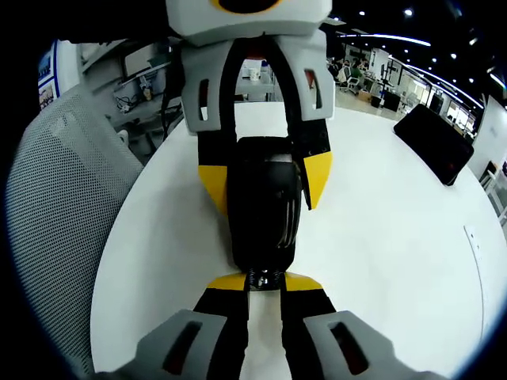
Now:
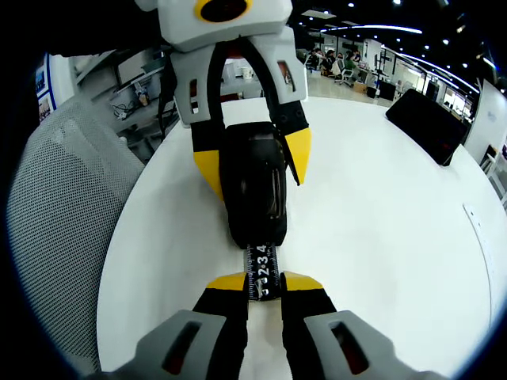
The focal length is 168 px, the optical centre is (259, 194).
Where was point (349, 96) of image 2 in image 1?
[353, 104]
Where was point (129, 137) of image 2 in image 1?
[130, 131]
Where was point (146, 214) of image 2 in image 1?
[144, 219]
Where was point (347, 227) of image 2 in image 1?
[352, 247]
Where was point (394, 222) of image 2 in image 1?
[397, 242]
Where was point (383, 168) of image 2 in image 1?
[389, 185]
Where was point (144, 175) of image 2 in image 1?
[143, 175]
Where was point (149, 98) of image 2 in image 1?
[153, 93]
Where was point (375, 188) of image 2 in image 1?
[381, 207]
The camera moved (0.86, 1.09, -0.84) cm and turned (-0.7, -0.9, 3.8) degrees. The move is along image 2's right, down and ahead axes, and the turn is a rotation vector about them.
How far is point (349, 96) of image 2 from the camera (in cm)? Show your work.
In image 1: (353, 104)
Lens distortion: too large to triangulate
Depth ~ 276.3 cm
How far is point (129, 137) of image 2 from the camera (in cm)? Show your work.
In image 1: (130, 131)
Lens distortion: too large to triangulate
Depth ~ 118.6 cm
